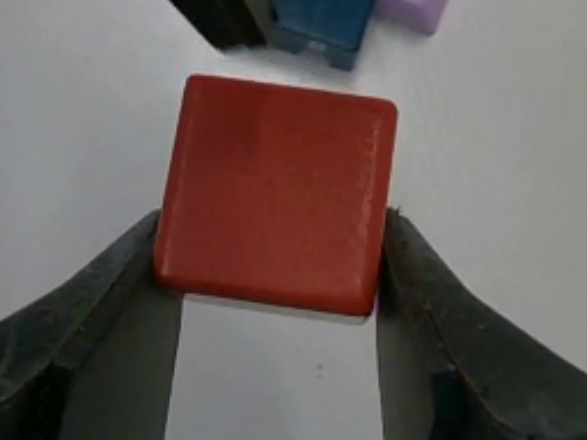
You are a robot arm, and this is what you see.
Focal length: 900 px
Camera-to-point (285, 244) range? Use inches. Reply in plain English.
It's 5 inches away.

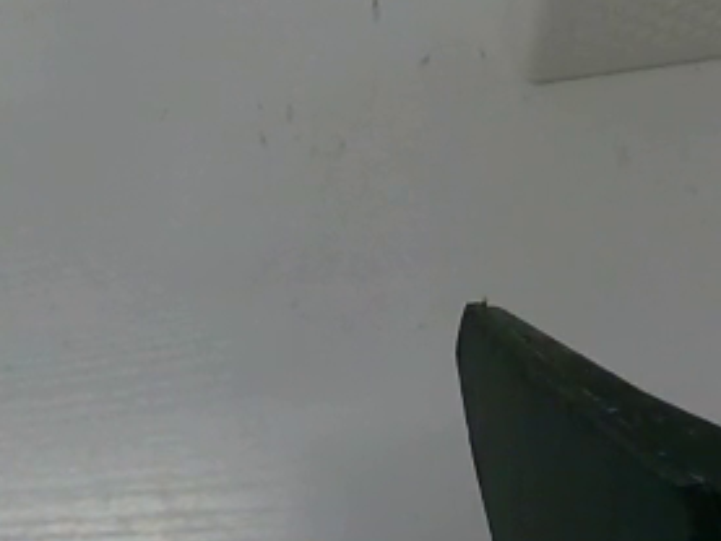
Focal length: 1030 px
Camera-to-point (407, 162) range? Use inches. Reply in plain English.
It's 14 inches away.

